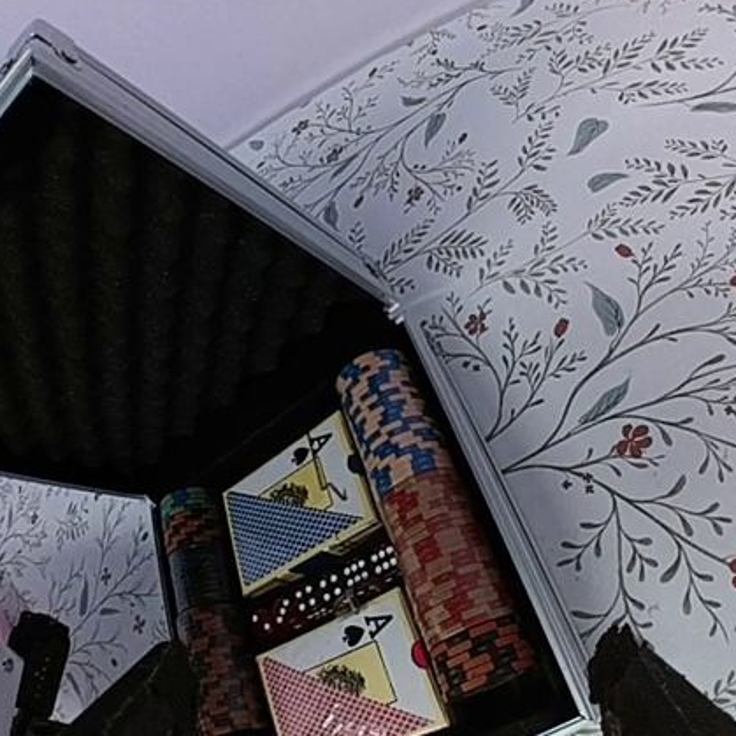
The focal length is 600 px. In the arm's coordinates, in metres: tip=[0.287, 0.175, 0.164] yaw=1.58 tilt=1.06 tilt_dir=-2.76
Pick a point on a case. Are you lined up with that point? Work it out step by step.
Case: at (95, 304)
Spot straight below the gripper: (609, 654)
Offset right in the image ≈ -0.143 m
Offset up in the image ≈ 0.134 m
Image right, in the arm's axes = (cos(yaw), sin(yaw)) = (cos(1.58), sin(1.58)) = (-0.009, 1.000)
Image up, in the arm's axes = (-sin(yaw), cos(yaw)) = (-1.000, -0.009)
Move = offset right * image right + offset up * image up = -0.143 * (-0.009, 1.000) + 0.134 * (-1.000, -0.009) = (-0.133, -0.144) m
New position = tip + move = (0.287, 0.175) + (-0.133, -0.144) = (0.154, 0.031) m
Distance to move = sqrt((-0.133)^2 + (-0.144)^2) = 0.196 m
Lined up (within 0.02 m)? 0.196 >= 0.02, so no
